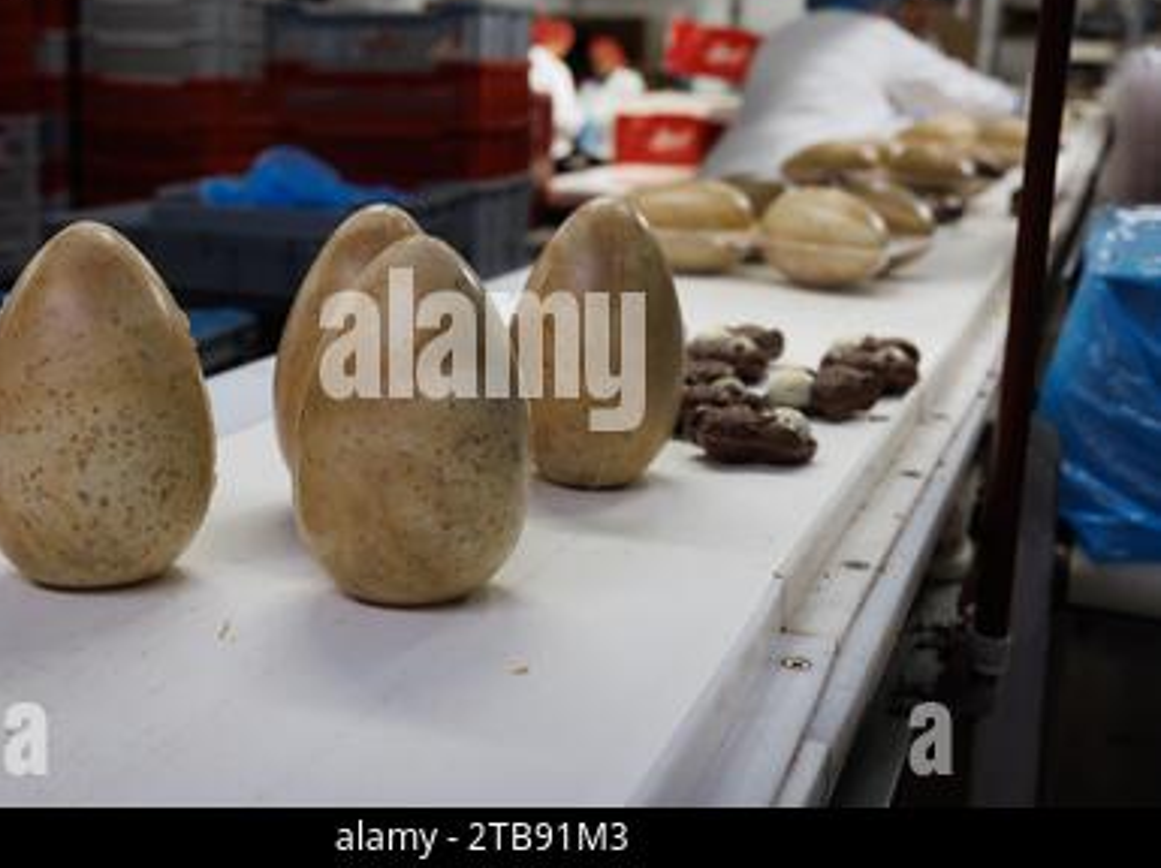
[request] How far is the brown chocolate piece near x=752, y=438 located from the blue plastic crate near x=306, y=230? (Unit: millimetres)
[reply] ~1243 mm
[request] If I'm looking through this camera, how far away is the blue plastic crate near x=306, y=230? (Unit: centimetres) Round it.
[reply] ~295 cm
